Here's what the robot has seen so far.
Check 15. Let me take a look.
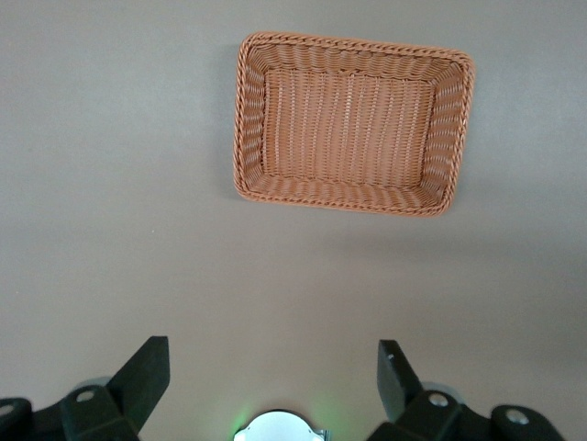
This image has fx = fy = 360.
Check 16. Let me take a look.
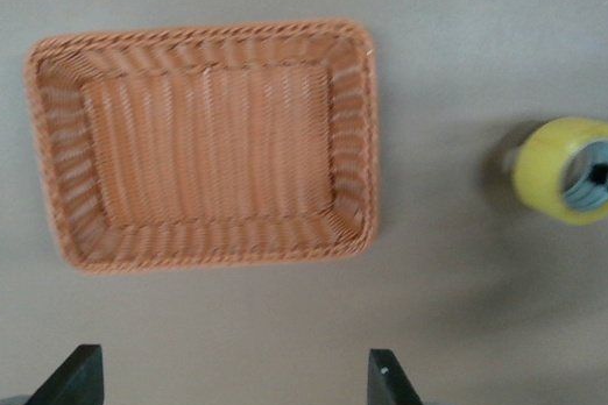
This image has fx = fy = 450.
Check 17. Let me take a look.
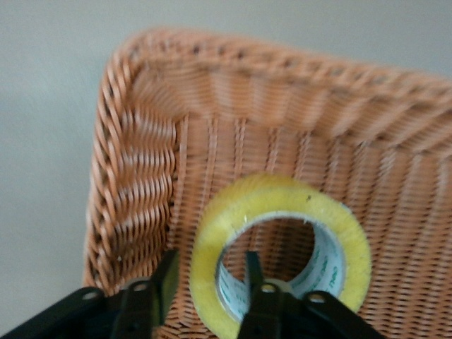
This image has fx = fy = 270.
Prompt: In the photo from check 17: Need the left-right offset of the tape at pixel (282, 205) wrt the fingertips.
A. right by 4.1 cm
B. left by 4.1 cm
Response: A. right by 4.1 cm

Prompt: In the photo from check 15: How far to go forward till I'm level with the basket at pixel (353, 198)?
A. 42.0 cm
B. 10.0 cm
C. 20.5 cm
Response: A. 42.0 cm

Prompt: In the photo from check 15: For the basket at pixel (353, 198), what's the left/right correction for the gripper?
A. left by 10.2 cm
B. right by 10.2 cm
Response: B. right by 10.2 cm

